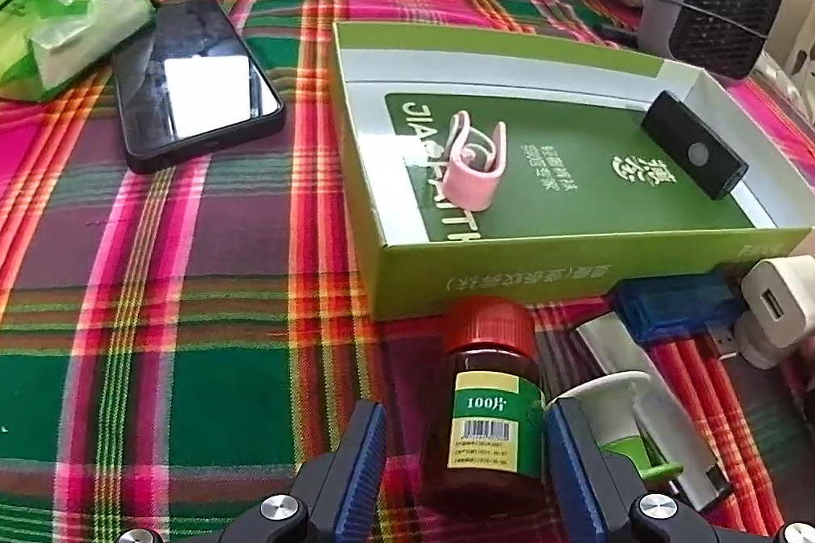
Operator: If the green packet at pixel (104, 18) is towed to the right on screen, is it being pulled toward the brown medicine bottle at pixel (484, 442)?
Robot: yes
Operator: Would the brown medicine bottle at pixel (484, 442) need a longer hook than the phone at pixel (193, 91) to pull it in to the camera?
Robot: no
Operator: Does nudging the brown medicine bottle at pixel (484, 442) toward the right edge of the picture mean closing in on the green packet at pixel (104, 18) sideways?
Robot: no
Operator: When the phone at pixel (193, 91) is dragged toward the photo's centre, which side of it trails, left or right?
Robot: left
